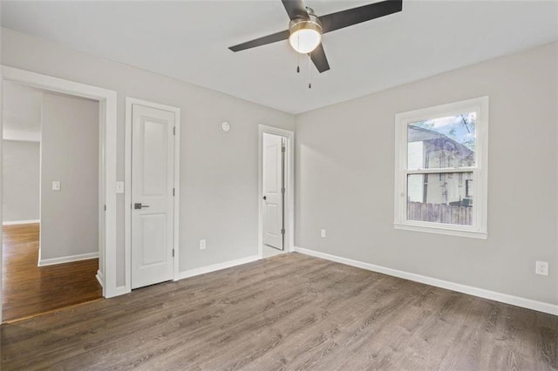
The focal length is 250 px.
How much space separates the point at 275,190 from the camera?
4.93 metres

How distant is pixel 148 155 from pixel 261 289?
6.95 ft

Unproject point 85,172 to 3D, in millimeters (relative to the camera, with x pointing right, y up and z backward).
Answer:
(-3239, 226, -4219)

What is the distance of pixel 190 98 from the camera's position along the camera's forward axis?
3420 mm

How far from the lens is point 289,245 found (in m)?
4.74

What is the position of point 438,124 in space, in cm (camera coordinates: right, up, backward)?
(198, 76, -313)

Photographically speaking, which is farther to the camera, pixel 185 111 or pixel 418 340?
pixel 185 111

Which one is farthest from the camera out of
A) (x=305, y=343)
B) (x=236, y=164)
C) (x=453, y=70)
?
(x=236, y=164)

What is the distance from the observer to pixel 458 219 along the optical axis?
2975mm

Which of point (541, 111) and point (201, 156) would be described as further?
point (201, 156)

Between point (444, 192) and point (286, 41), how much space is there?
2.53 meters

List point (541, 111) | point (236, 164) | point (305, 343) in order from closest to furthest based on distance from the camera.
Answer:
point (305, 343) < point (541, 111) < point (236, 164)

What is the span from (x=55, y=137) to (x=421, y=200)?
18.1 ft

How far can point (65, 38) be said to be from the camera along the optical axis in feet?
7.84

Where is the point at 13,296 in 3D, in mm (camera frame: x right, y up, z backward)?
(-2897, -1213, -2758)

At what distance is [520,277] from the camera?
8.40 feet

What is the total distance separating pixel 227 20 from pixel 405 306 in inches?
125

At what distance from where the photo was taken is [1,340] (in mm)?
1992

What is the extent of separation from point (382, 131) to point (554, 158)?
174 centimetres

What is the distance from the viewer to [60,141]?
4020mm

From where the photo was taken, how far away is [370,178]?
3736 millimetres

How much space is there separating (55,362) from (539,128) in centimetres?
454

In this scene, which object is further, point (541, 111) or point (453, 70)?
point (453, 70)
